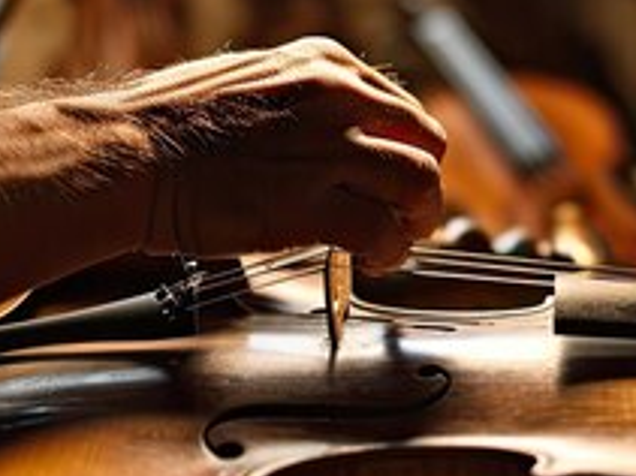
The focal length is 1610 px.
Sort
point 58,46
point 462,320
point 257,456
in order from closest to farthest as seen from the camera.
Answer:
point 257,456 < point 462,320 < point 58,46

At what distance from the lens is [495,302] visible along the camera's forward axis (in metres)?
1.21

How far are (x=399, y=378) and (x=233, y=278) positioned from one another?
9.8 inches

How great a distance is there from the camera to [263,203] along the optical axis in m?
1.00

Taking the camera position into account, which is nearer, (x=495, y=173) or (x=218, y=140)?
(x=218, y=140)

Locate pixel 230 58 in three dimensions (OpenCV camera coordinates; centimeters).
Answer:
(-6, -12, 106)

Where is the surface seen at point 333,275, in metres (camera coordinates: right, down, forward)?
(0.01, 0.03, 1.09)

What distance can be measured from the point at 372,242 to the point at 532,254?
325 mm

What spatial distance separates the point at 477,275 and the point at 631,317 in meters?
0.24

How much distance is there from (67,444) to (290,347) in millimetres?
210

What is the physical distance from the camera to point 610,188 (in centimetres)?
251

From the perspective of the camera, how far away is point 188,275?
3.87 feet

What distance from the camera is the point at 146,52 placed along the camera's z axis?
2.91 m

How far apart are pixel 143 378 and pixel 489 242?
0.45 meters

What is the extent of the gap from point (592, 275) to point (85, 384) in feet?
1.17

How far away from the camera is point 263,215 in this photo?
1.00 metres

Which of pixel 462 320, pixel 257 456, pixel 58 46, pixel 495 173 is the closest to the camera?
pixel 257 456

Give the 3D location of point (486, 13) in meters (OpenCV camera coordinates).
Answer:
(0.37, -0.50, 3.56)

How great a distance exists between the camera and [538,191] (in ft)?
7.90

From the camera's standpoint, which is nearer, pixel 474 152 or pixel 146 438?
pixel 146 438

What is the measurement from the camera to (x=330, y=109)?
3.36 feet

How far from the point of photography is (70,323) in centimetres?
112
